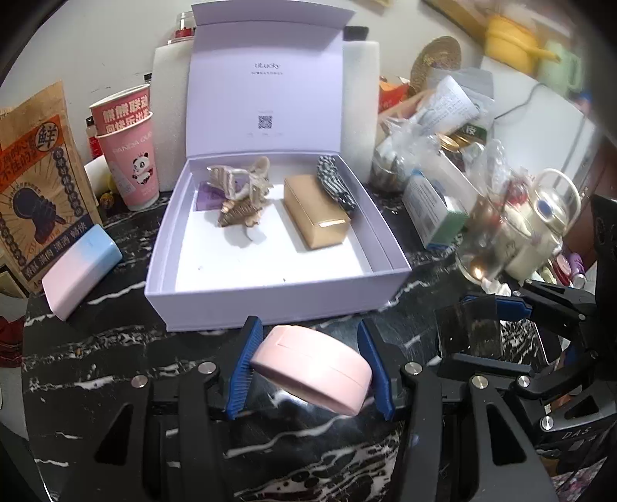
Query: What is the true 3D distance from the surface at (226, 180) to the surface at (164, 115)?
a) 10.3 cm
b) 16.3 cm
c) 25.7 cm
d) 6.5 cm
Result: b
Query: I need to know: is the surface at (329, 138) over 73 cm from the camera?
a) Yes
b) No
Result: b
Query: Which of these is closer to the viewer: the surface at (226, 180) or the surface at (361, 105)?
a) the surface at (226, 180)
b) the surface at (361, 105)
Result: a
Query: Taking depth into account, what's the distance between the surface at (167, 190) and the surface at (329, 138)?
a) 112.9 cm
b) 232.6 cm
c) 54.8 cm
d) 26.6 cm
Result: d
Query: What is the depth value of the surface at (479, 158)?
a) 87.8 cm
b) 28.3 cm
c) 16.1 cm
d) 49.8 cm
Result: b
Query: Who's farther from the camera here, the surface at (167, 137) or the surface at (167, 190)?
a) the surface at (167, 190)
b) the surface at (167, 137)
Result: a
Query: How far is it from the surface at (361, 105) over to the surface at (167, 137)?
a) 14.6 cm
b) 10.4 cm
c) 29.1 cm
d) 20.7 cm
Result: c
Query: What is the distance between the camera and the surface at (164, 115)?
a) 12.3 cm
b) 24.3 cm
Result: b
